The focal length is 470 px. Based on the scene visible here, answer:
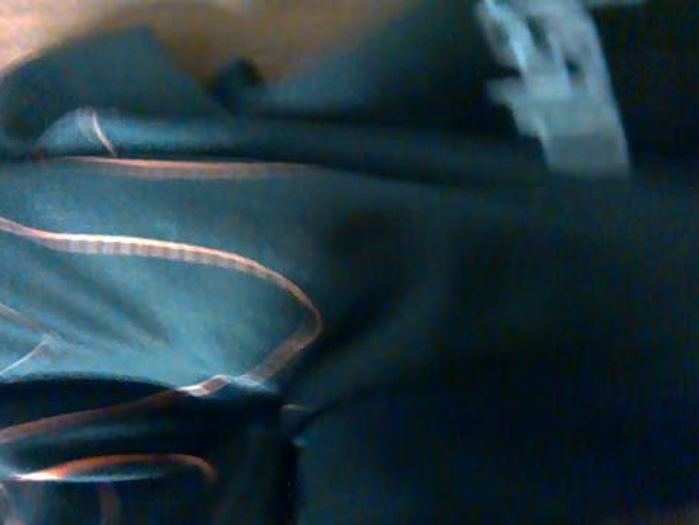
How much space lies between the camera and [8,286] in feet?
0.381

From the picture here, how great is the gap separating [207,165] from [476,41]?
0.180 ft

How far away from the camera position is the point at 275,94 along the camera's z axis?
0.284 feet

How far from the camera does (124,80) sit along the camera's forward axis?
0.314ft

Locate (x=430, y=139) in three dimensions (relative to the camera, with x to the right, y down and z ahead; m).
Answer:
(0.014, -0.022, 0.083)

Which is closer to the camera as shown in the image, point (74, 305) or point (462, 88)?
point (462, 88)

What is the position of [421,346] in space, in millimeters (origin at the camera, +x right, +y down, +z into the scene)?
(14, 16, 91)

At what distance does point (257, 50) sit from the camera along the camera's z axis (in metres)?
0.088

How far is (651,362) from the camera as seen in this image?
0.263 ft

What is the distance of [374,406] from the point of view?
95 mm

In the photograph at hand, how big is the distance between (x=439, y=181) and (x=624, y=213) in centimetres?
3.1

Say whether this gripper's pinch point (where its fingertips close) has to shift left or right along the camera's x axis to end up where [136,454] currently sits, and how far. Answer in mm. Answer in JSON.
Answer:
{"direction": "left", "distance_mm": 55}

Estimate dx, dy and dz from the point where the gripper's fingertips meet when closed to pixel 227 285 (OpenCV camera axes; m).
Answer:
(-0.026, -0.030, 0.005)

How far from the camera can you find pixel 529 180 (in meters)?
0.081

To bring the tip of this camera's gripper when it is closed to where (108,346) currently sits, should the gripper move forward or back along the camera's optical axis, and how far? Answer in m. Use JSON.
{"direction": "forward", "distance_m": 0.017}

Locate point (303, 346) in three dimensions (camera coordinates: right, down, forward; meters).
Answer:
(-0.009, 0.017, 0.099)

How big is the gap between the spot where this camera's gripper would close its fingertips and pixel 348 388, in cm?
0.9

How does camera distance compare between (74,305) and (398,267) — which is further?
(74,305)

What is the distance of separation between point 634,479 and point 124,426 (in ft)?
0.371

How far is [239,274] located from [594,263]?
67 millimetres

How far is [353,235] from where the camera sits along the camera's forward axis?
0.089 meters

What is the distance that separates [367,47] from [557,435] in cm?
7.8

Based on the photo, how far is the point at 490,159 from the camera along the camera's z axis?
3.23 inches

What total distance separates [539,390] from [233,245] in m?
0.065
